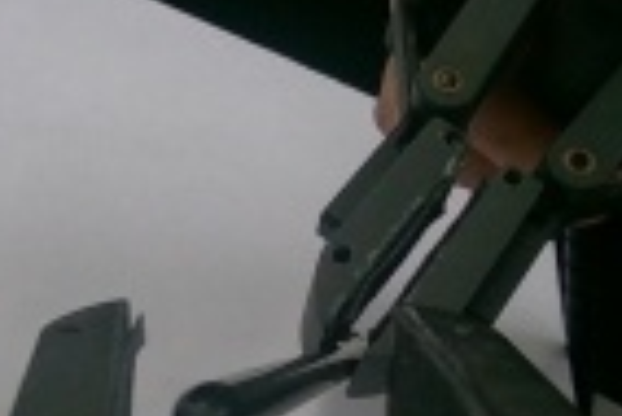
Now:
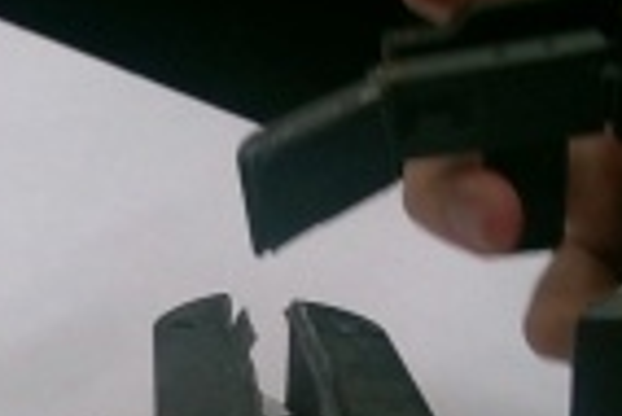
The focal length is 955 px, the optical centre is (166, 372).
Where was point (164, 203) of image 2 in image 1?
out of view
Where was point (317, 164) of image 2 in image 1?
moved
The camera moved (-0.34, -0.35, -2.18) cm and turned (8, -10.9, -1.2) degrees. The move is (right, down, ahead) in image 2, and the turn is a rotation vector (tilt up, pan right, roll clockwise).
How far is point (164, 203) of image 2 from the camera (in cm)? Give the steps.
In image 1: out of view, so can't triangulate
Depth: about 44.6 cm
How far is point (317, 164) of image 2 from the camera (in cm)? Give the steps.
In image 1: it moved, so can't triangulate
Depth: about 20.4 cm
